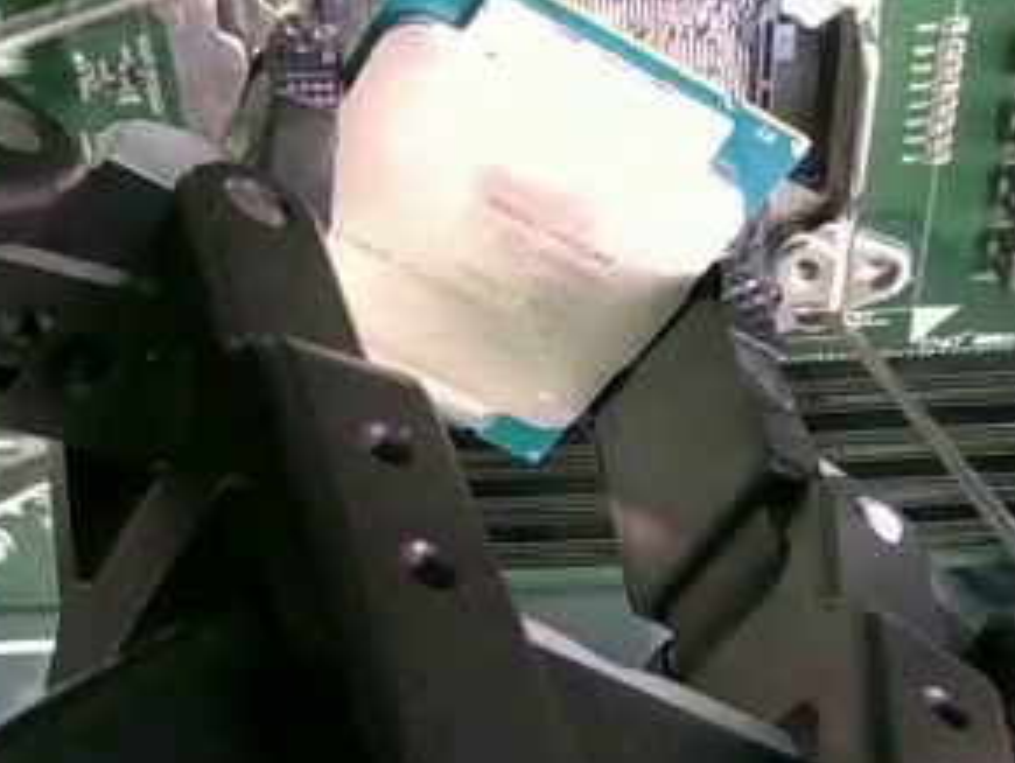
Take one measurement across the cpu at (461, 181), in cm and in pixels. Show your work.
Actual size ≈ 4.3 cm
Edge pixels: (338, 111), (678, 305)
Apparent size = √((678 − 338)² + (305 − 111)²) = 391 px
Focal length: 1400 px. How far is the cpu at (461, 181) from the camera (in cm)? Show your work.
Distance from the camera = focal length × actual size ÷ apparent size = 1400 × 4.3 ÷ 391 = 15.4 cm
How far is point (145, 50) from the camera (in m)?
0.188
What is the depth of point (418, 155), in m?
0.141
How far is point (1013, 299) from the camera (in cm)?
20.6
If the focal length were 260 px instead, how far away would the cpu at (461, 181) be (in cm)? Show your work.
Distance from the camera = focal length × actual size ÷ apparent size = 260 × 4.3 ÷ 391 = 2.9 cm
